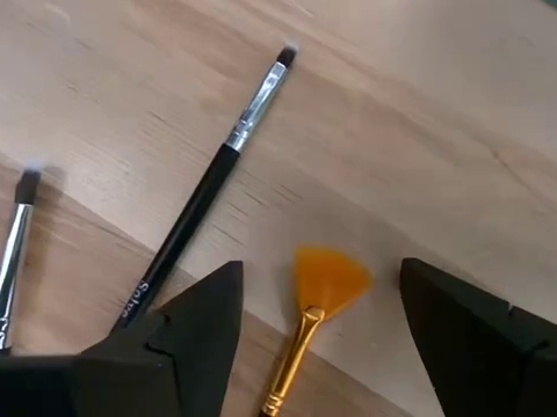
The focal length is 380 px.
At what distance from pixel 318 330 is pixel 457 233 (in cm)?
4.8

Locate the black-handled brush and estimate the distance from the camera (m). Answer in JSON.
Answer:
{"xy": [199, 198], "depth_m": 0.104}

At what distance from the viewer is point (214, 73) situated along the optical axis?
0.11 m

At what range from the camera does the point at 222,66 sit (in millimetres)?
109

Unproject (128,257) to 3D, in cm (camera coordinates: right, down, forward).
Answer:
(-4.1, 1.4, 10.5)

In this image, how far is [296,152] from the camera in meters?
0.11

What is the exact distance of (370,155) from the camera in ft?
0.35

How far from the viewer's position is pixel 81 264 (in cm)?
10.5

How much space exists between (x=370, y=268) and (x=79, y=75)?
100mm

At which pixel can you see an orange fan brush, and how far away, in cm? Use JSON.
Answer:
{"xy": [313, 304], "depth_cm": 10.1}

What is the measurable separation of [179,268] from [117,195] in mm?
27

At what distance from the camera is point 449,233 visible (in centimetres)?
10.4

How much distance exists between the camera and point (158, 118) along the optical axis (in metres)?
0.11

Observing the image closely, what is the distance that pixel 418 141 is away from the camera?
106 mm

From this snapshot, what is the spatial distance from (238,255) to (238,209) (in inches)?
0.51

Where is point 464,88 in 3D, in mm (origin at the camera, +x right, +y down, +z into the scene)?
(54, -35, 107)
